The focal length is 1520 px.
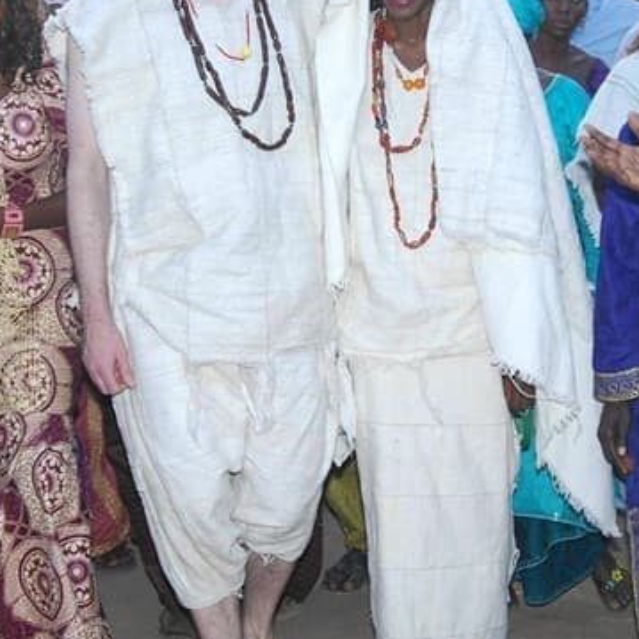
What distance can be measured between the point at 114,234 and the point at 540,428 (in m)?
1.32

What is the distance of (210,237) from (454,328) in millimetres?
717

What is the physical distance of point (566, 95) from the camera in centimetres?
541

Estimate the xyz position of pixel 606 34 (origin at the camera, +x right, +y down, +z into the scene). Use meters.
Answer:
(1.42, -1.41, 7.45)

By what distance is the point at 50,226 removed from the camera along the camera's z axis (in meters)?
4.49

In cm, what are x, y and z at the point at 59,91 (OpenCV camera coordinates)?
(-78, -69, 457)

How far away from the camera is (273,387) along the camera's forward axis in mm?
4153

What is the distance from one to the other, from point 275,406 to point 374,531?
483mm

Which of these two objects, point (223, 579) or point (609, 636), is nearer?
point (223, 579)

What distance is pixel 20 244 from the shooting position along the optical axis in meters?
4.48

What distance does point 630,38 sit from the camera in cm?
555

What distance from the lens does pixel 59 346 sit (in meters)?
4.54

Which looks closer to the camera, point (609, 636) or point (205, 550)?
point (205, 550)

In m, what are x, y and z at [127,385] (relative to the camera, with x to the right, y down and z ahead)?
(-0.53, 0.18, 4.17)

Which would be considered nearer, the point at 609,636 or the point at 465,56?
the point at 465,56

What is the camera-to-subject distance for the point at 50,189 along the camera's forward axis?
453cm

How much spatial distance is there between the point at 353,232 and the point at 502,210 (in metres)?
0.43

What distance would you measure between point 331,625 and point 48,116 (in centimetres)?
206

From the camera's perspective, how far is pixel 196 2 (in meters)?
4.14

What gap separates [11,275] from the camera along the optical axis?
446cm

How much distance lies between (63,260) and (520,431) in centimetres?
150
